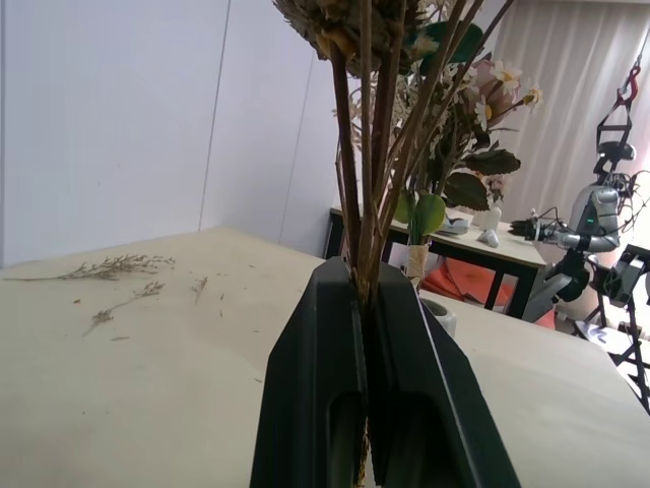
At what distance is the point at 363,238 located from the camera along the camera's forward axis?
77 millimetres

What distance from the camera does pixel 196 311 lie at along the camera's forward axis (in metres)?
0.505

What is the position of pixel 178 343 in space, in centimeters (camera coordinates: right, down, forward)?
(-15.9, 10.4, 42.8)

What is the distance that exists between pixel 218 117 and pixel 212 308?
472 mm

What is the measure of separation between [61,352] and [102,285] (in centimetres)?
16.4

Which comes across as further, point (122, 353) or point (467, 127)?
point (122, 353)

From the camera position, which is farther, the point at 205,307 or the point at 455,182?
the point at 205,307

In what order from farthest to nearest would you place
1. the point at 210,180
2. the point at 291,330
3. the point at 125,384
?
the point at 210,180 > the point at 125,384 > the point at 291,330

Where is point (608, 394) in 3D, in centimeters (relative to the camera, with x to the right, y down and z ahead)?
(36.5, 19.1, 50.9)

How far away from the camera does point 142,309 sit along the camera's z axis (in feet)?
1.583

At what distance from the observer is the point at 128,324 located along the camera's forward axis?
443 millimetres

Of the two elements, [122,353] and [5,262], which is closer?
[122,353]

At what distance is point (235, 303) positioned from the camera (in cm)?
54.9

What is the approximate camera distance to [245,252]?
0.782 m

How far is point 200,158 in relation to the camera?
0.811m

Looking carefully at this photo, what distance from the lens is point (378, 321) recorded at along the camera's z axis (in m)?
0.068

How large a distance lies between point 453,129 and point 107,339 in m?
0.386

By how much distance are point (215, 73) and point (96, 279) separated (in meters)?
0.472

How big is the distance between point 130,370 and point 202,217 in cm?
53.0

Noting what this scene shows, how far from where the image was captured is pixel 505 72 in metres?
0.226

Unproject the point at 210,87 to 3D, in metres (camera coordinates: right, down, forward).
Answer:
(-0.228, -0.315, 0.788)

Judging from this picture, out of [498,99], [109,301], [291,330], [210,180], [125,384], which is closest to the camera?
[291,330]

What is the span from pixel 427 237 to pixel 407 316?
19.4 centimetres
